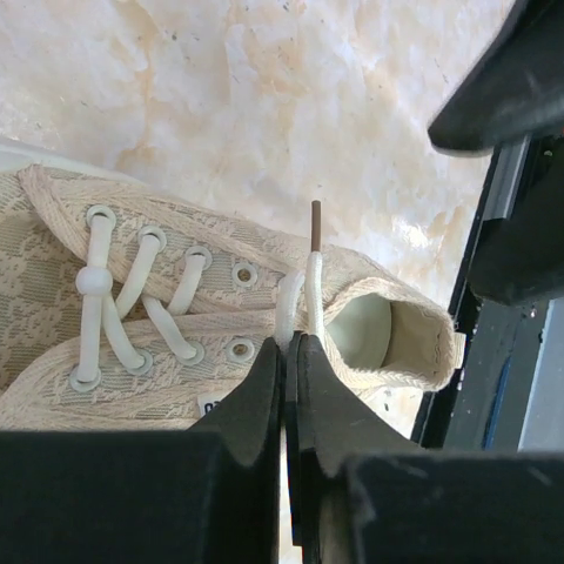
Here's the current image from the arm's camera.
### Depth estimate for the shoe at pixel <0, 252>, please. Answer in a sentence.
The depth is 13.9 cm.

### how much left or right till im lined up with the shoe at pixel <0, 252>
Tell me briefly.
Something like 8.1 cm to the left.

